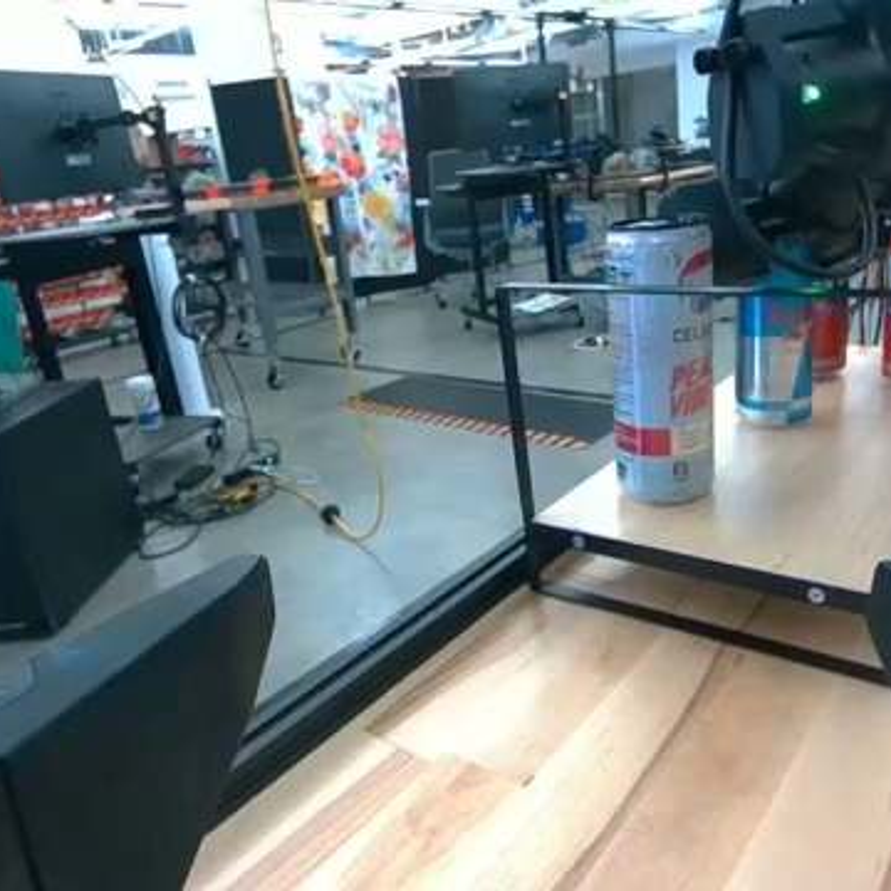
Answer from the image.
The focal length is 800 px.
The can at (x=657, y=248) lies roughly 33.3 centimetres from the fingertips.
